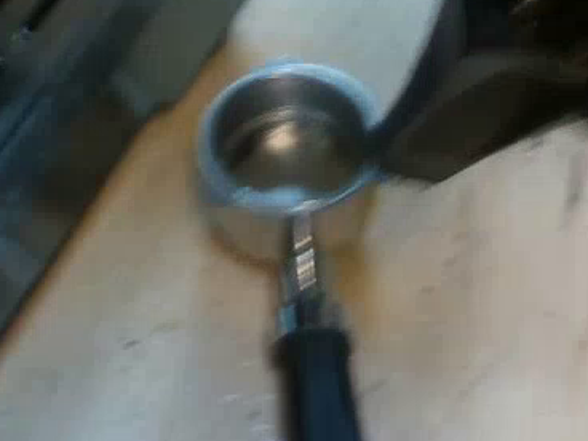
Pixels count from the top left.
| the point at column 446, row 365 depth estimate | 323 mm |
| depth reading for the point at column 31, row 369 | 316 mm |
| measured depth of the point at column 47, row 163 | 297 mm |
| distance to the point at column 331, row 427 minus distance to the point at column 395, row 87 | -97 mm |
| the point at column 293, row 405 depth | 293 mm |
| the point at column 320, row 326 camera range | 303 mm |
